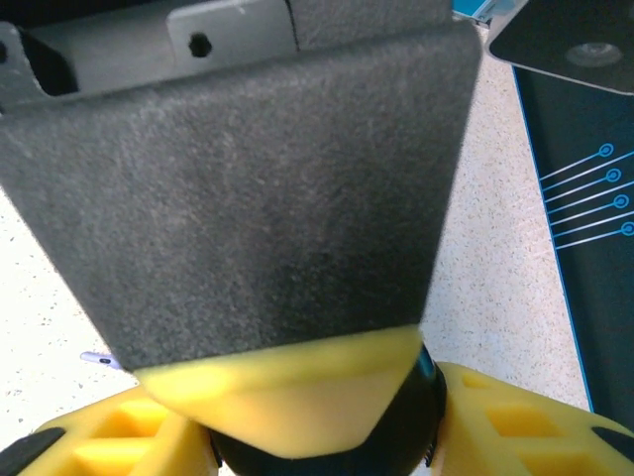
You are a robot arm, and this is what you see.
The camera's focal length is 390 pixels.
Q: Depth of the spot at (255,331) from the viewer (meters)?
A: About 0.05 m.
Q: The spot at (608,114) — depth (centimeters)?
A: It's roughly 52 cm from the lens.
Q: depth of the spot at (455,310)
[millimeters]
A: Depth: 446 mm.
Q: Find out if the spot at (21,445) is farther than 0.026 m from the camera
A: Yes
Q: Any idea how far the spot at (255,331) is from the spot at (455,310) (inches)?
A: Roughly 17 in.
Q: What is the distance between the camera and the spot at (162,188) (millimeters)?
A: Close to 41 mm.
